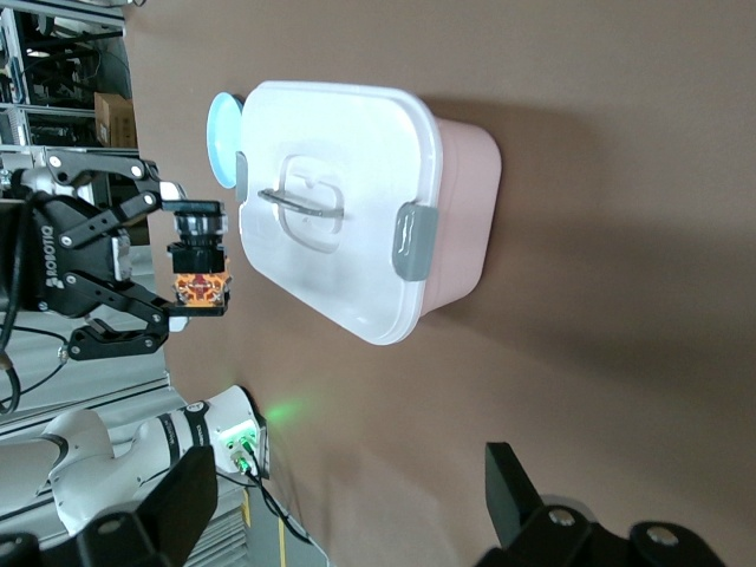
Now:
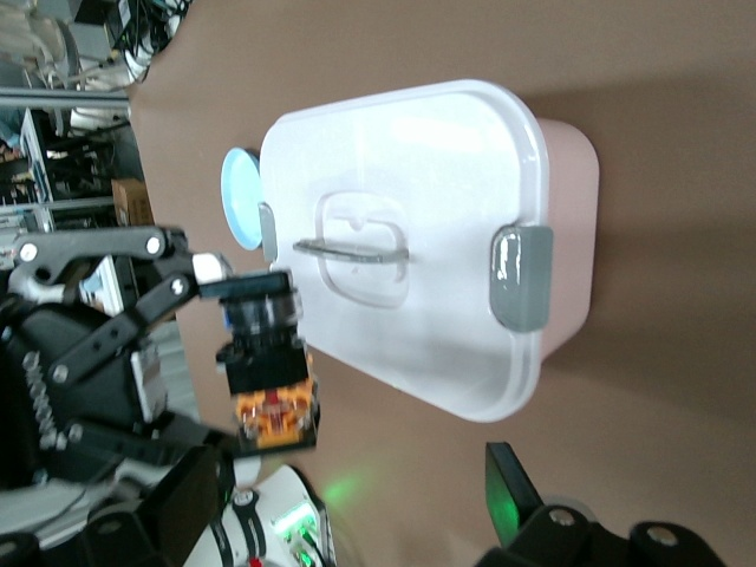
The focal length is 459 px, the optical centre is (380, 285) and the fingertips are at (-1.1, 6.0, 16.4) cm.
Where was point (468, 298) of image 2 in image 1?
[379, 252]
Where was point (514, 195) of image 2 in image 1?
[415, 182]
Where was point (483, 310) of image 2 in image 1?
[387, 262]
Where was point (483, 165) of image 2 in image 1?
[399, 156]
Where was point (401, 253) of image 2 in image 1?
[338, 211]
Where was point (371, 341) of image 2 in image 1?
[307, 275]
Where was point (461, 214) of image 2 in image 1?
[381, 189]
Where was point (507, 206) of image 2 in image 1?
[410, 188]
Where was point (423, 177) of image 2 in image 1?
[360, 156]
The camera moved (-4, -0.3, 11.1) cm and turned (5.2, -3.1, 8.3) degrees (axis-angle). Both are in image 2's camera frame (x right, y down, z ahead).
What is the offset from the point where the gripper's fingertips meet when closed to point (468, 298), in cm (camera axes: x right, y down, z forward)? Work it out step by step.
Match in image 1: (379, 252)
Lens distortion: small
Without the rotation = (379, 252) rotated by (-5.2, 3.1, -8.3) degrees = (402, 292)
Parallax in x = 402 - 468 = -66 px
Pixels from centre = 402 - 380 = 22 px
Depth = (focal length × move right - pixels from centre × move ahead) / parallax = (459 × (-4) - 22 × 11.1) / (-66) = (-1836 - 244.2) / (-66) = -2080.2 / (-66) = 31.5 cm
Right of the camera = (x - centre x) × depth / focal length = (468 - 380) × 31.5 / 459 = 6.0 cm
Down from the camera = (y - centre y) × depth / focal length = (298 - 285) × 31.5 / 459 = 0.9 cm
Offset = (right, down, depth) - fingertips = (6.0, 0.9, 31.5) - (-1.1, 6.0, 16.4) = (7.1, -5.1, 15.1) cm
If I closed now, would that point be between the fingertips? no
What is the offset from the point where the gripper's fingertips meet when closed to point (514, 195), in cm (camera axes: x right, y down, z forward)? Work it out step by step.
Match in image 1: (415, 182)
Lens distortion: small
Without the rotation = (415, 182) rotated by (-5.2, 3.1, -8.3) degrees = (427, 219)
Parallax in x = 427 - 514 = -87 px
Pixels from centre = 427 - 380 = 47 px
Depth = (focal length × move right - pixels from centre × move ahead) / parallax = (459 × (-4) - 47 × 11.1) / (-87) = (-1836 - 521.7) / (-87) = -2357.7 / (-87) = 27.1 cm
Right of the camera = (x - centre x) × depth / focal length = (514 - 380) × 27.1 / 459 = 7.9 cm
Down from the camera = (y - centre y) × depth / focal length = (195 - 285) × 27.1 / 459 = -5.3 cm
Offset = (right, down, depth) - fingertips = (7.9, -5.3, 27.1) - (-1.1, 6.0, 16.4) = (9.0, -11.3, 10.7) cm
If I closed now, would that point be between the fingertips? no
